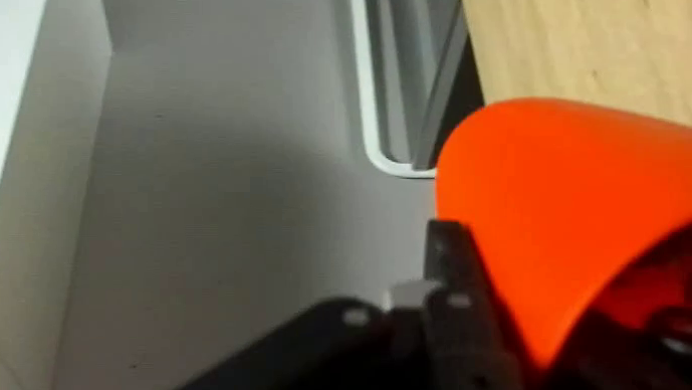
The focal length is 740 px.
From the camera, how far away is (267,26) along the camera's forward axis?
1.283 meters

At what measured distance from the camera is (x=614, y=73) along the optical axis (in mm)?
440

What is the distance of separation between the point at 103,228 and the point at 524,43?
0.702m

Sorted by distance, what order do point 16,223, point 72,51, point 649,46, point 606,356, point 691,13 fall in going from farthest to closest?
point 72,51
point 16,223
point 649,46
point 691,13
point 606,356

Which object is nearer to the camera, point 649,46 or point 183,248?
point 649,46

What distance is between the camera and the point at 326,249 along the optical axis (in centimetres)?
107.9

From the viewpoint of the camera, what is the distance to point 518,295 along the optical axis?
12.8 centimetres

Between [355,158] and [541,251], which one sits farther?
[355,158]

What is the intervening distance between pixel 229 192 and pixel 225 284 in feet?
0.496

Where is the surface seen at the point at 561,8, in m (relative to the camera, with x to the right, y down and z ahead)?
(0.148, -0.128, 0.514)

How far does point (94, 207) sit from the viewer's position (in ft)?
3.521

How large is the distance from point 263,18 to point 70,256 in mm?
544

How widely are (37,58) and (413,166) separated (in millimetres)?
564

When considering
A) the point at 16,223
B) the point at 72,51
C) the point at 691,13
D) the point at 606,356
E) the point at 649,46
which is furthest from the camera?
the point at 72,51

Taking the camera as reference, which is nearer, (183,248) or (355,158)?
(183,248)

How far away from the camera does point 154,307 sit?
100.7cm

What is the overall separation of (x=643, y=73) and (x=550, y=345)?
334 mm

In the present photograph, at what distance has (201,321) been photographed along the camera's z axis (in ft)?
3.294

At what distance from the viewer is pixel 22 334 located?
81.9 centimetres

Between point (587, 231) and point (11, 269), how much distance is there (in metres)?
0.769

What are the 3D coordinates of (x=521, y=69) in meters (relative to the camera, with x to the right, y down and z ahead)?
(0.140, -0.100, 0.595)

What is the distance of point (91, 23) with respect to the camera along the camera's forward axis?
1.074 m

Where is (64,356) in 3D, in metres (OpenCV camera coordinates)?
(-0.373, 0.214, 0.961)
